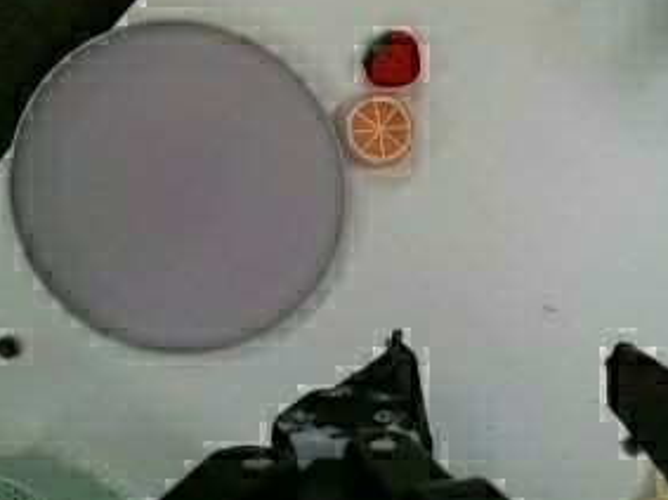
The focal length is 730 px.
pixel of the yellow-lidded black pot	not in the image
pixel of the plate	<178, 185>
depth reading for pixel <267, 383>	53 cm
